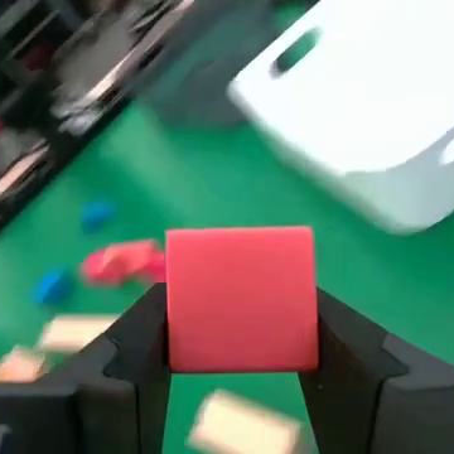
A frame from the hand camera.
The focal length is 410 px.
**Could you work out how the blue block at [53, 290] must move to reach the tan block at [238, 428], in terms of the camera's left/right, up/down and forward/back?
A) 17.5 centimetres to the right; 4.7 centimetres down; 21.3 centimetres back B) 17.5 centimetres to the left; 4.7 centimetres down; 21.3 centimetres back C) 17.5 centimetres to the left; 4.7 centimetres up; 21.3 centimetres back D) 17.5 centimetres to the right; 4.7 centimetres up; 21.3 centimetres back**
A) 17.5 centimetres to the right; 4.7 centimetres down; 21.3 centimetres back

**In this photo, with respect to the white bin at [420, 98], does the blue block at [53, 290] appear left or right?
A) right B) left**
B) left

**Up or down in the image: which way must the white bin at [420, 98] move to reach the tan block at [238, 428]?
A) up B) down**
B) down

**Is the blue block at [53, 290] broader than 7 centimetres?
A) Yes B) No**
B) No

